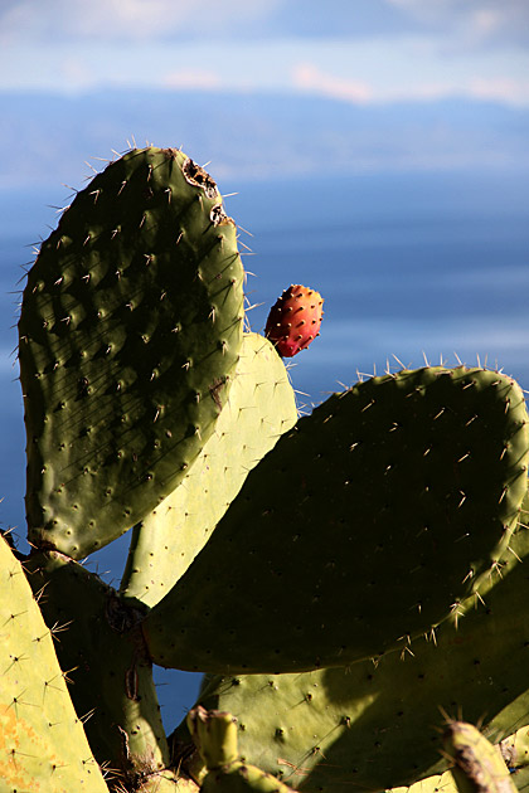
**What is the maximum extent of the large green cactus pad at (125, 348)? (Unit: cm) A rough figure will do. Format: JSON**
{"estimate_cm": 33}

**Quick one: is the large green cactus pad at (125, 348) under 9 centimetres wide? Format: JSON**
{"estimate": false}

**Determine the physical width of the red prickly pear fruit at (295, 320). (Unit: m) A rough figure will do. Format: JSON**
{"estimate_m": 0.05}

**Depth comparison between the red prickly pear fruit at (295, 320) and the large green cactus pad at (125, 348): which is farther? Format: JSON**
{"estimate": "red prickly pear fruit"}

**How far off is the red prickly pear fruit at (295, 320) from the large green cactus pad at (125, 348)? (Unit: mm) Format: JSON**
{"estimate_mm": 304}

